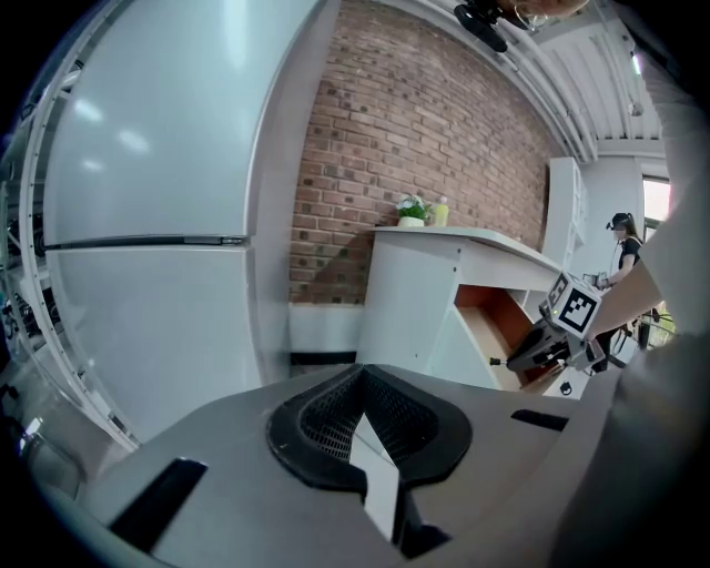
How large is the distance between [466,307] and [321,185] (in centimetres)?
72.3

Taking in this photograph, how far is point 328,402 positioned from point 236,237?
0.153 m

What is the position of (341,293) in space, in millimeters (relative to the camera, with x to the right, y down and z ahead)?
(-91, 50, 830)

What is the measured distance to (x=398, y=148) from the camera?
2.197ft

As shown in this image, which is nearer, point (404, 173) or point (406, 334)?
point (406, 334)

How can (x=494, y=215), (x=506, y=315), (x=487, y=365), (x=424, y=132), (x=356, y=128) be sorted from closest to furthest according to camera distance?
(x=487, y=365) < (x=506, y=315) < (x=356, y=128) < (x=424, y=132) < (x=494, y=215)

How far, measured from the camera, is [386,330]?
0.531 m

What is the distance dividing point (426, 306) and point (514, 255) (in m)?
0.229

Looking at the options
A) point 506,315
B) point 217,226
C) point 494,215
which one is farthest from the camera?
point 494,215

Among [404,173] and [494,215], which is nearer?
[404,173]

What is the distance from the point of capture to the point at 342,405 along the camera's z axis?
83 millimetres

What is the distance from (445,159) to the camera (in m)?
0.733

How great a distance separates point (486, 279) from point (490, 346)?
0.217m

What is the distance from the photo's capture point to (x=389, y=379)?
0.275 ft

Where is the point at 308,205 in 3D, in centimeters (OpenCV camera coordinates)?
(-21.6, -33.4, 66.9)

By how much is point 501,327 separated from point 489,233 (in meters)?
0.394

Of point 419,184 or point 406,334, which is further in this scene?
point 419,184

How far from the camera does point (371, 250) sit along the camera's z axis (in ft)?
2.617

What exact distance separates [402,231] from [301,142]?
1.562 feet

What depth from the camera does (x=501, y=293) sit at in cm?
42.0

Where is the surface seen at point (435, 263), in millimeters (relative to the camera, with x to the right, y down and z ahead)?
(151, -40, 316)

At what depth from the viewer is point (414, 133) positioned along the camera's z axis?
0.658m

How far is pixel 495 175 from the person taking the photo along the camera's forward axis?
83.3 centimetres
